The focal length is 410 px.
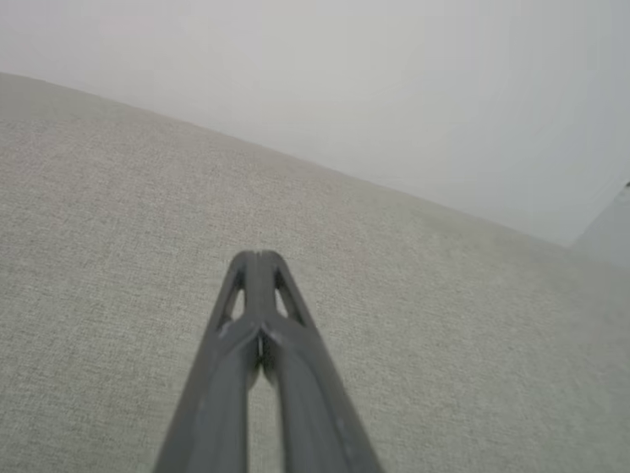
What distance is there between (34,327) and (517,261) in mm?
445

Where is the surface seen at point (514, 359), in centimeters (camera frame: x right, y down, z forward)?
(14.5, 9.0, 32.0)

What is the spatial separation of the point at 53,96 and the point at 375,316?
38.5cm

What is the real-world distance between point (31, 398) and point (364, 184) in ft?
1.312

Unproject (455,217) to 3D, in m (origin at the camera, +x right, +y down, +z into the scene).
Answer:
(0.165, -0.023, 0.511)

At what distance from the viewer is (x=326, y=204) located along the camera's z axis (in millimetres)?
400

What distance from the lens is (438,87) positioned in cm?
64.7

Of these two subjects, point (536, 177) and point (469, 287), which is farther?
point (536, 177)

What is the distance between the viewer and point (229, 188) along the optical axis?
0.356 metres

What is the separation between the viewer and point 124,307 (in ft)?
0.719

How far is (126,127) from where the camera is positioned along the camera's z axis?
0.390 metres

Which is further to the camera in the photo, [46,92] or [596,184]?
[596,184]

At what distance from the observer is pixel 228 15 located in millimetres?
552

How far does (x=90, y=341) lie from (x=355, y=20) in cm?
54.7

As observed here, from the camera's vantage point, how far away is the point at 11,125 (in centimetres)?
31.9

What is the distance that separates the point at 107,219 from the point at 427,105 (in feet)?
1.774

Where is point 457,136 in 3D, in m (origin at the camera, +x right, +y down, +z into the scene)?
(0.229, -0.162, 0.698)

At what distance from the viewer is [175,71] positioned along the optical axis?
0.586 m

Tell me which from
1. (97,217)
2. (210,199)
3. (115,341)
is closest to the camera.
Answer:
(115,341)

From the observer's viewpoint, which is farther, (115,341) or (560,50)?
(560,50)

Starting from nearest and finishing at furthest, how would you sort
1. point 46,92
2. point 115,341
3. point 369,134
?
point 115,341
point 46,92
point 369,134

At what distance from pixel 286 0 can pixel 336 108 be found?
0.171 metres

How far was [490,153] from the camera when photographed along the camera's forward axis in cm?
72.1
